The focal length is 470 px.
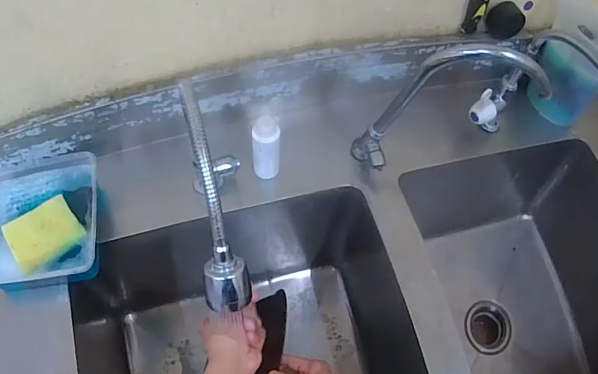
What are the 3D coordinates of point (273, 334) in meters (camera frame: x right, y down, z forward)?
(-0.028, 0.176, 0.547)

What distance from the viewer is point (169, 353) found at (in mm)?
841

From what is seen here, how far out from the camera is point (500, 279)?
3.180 feet

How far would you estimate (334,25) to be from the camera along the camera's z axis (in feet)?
2.231

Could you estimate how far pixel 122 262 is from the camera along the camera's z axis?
33.23 inches

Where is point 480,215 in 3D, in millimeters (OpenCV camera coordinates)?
(415, 51, 1008)

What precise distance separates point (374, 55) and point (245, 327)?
0.469m

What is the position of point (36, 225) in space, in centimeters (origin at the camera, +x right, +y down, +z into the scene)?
(-35.8, 4.6, 57.3)

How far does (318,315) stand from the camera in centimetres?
91.2

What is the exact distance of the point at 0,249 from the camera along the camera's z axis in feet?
1.855

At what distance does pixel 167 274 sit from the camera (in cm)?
101.4

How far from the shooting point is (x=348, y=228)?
797 mm

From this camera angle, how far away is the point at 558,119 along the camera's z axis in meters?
0.804
